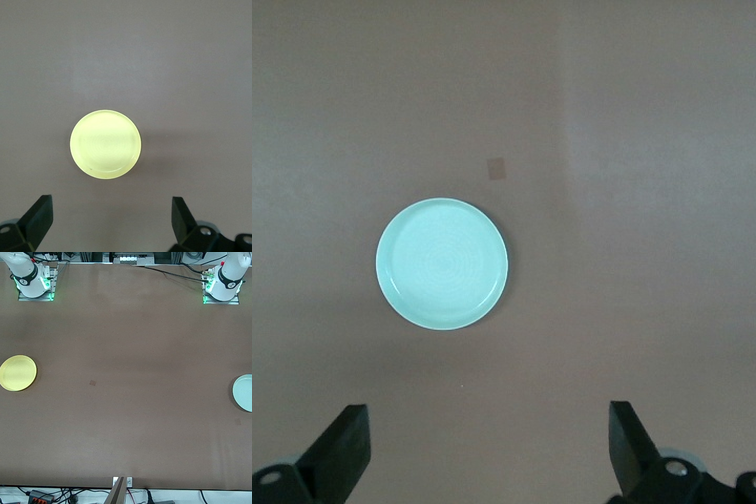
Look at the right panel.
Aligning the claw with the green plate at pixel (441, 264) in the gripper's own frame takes 9.8 centimetres to the left and 1.5 centimetres up.
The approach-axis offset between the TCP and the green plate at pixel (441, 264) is 42.0 centimetres.
